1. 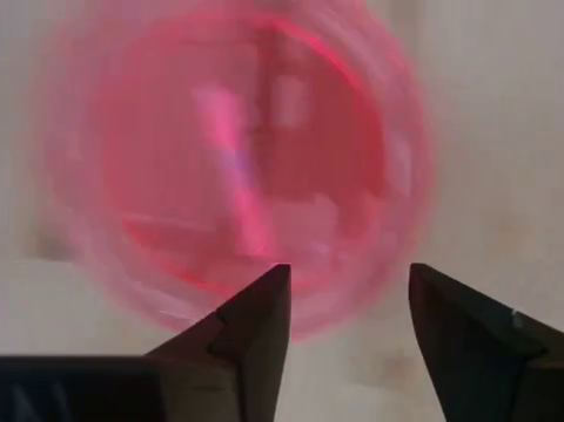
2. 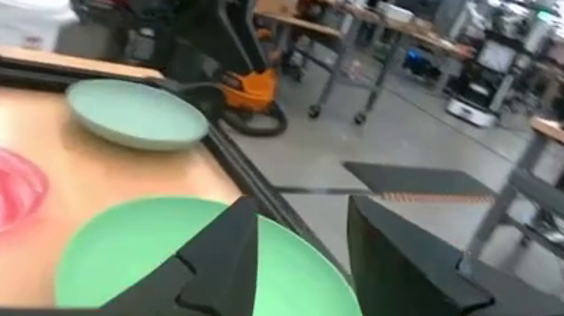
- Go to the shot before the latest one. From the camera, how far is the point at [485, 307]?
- 2.9 inches
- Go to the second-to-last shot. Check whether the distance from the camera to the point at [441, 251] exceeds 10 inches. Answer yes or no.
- No
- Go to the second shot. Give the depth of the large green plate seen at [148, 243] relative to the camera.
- 16.8 inches
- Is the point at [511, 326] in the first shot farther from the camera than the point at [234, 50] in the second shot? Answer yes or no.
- No
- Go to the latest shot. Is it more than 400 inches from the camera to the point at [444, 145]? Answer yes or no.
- No
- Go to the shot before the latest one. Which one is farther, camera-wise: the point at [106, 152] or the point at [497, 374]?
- The point at [106, 152]
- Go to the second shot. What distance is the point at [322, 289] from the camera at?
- 16.9 inches
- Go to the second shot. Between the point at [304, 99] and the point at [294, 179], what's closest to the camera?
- The point at [294, 179]
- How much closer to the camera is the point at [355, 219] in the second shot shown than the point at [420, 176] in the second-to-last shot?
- 2.5 inches
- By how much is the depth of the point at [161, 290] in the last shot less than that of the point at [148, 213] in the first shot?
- 4.9 inches
